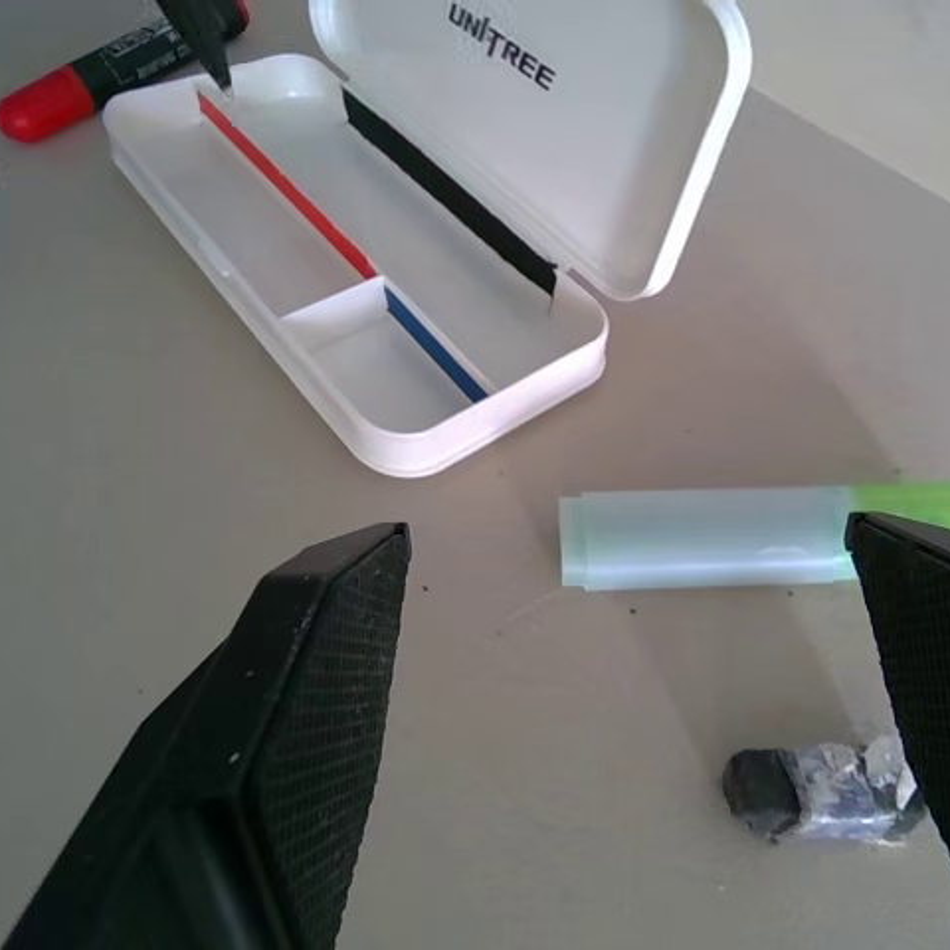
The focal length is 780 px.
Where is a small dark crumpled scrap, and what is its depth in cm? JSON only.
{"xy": [828, 780], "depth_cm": 15.7}
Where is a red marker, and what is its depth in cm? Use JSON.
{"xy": [68, 92], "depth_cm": 28.3}
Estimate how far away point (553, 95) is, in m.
0.22
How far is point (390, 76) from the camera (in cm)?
27.1
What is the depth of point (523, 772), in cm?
17.0
